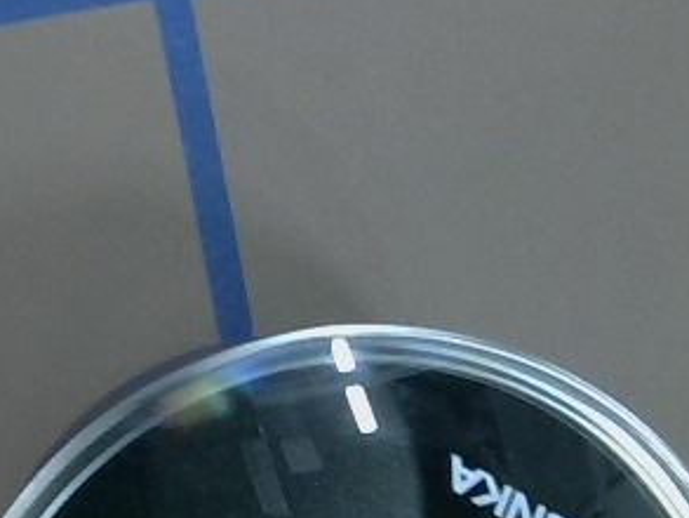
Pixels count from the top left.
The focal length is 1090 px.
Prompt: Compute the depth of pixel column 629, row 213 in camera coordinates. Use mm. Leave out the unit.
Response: 331

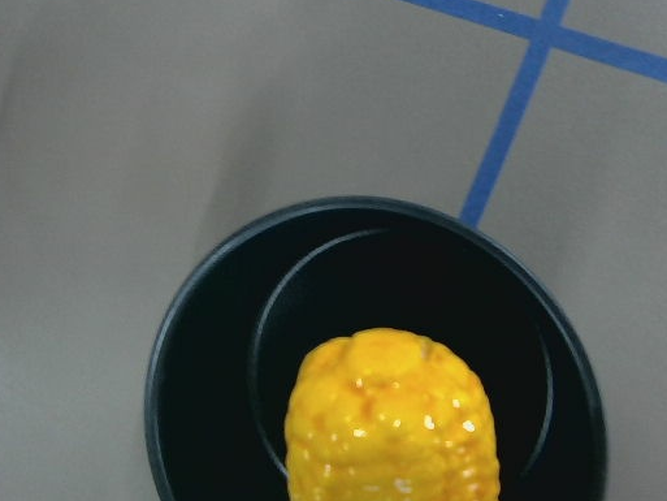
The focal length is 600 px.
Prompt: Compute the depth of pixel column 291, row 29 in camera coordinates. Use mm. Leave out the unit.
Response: 311

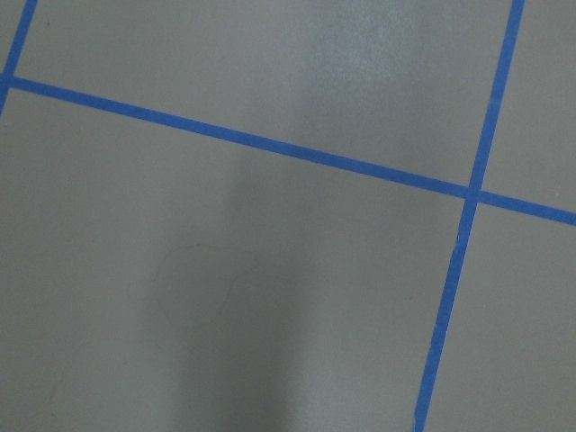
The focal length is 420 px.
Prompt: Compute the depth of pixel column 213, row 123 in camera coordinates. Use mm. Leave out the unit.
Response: 337

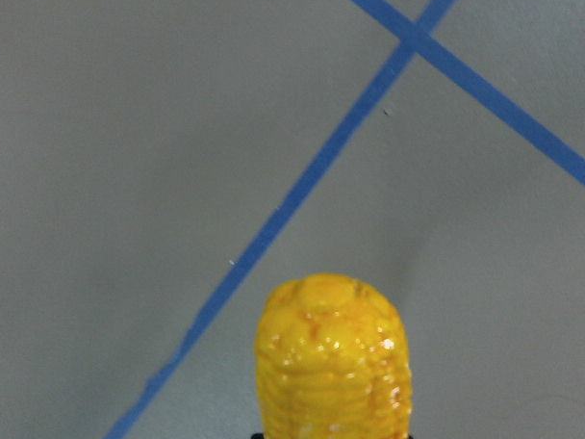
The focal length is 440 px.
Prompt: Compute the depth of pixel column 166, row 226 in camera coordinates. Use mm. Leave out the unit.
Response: 262

